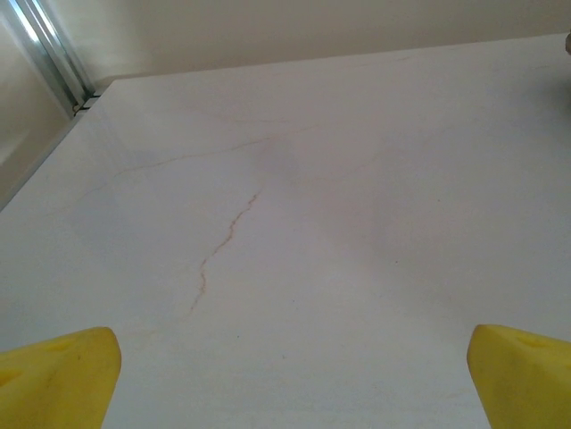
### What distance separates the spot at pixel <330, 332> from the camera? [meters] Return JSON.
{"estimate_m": 0.172}

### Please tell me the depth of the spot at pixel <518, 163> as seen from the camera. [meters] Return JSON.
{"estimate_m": 0.238}

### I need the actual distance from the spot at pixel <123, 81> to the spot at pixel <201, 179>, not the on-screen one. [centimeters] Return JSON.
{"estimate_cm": 24.6}

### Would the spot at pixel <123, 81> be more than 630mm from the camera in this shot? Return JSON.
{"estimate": false}

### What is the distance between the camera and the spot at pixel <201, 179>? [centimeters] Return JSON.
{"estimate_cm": 26.9}

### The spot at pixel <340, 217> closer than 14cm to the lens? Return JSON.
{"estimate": false}

